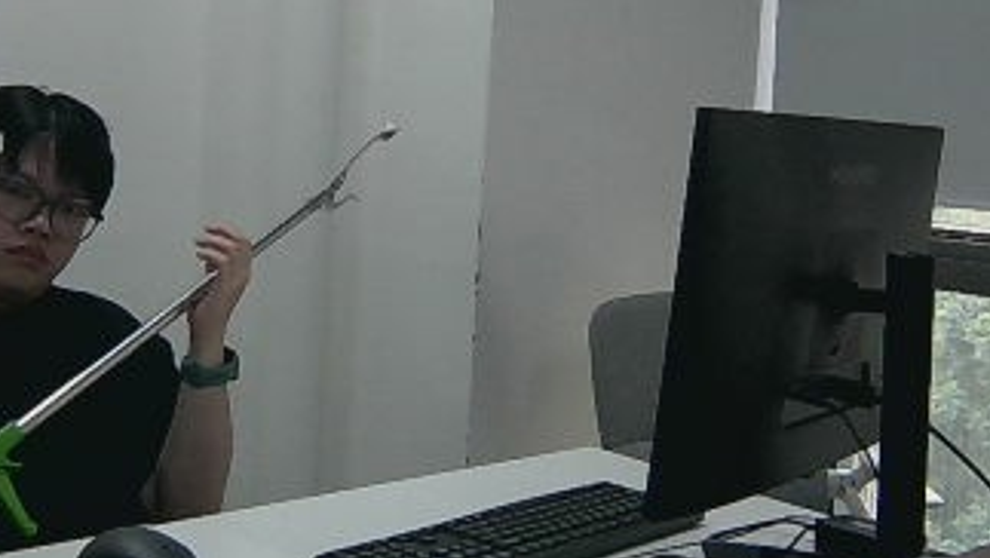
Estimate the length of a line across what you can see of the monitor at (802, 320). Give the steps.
True size ~ 32.1 cm
Opposite edges: (787, 483), (821, 117)
Apparent size = sqrt((821 - 787)**2 + (483 - 117)**2) = 368 px
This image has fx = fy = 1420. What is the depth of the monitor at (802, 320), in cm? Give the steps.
Depth = focal length * true size / apparent size = 1420 * 32.1 / 368 = 123.9 cm
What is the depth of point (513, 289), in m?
2.566
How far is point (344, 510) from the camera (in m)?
1.516
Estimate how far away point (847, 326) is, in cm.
131.1
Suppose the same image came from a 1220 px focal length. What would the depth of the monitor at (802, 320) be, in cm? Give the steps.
Depth = focal length * true size / apparent size = 1220 * 32.1 / 368 = 106.4 cm
